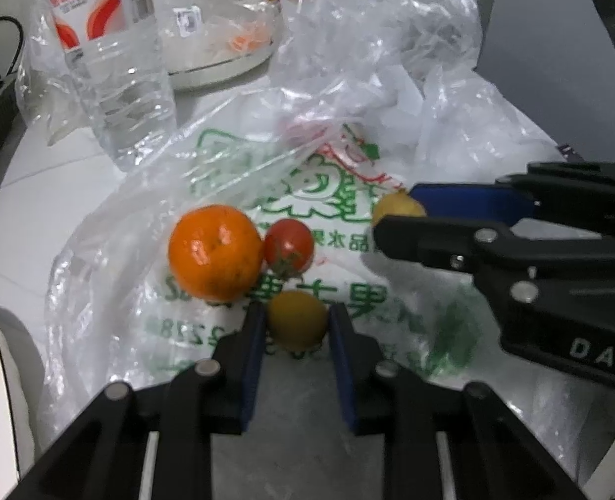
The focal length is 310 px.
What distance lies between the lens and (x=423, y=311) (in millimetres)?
145

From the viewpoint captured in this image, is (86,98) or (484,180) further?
(484,180)

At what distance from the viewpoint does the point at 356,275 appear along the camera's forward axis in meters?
0.157

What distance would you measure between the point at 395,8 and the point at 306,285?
17.4cm

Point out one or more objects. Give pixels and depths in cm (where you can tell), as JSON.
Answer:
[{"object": "red tomato", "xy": [288, 246], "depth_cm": 14.0}, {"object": "white plate", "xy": [3, 352]}, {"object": "small yellow fruit", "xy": [297, 330], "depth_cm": 11.2}, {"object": "tangerine", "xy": [216, 253], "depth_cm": 12.0}, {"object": "green-printed plastic bag", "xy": [218, 164], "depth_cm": 16.1}]

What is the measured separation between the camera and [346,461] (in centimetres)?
10.5

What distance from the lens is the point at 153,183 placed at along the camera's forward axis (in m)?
0.140

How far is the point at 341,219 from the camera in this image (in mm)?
177

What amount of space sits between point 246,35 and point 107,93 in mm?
159

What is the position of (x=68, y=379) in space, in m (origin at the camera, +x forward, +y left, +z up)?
(0.080, 0.089, -0.051)

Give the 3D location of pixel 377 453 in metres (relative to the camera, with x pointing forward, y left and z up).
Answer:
(0.107, -0.031, -0.088)

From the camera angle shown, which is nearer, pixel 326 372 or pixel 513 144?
pixel 326 372

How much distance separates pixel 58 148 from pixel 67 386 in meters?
0.277

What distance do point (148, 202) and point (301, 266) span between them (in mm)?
84

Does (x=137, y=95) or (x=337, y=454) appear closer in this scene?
(x=337, y=454)

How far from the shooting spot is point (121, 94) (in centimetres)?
15.1

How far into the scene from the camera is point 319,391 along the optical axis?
0.405 feet

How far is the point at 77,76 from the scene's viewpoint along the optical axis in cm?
12.8
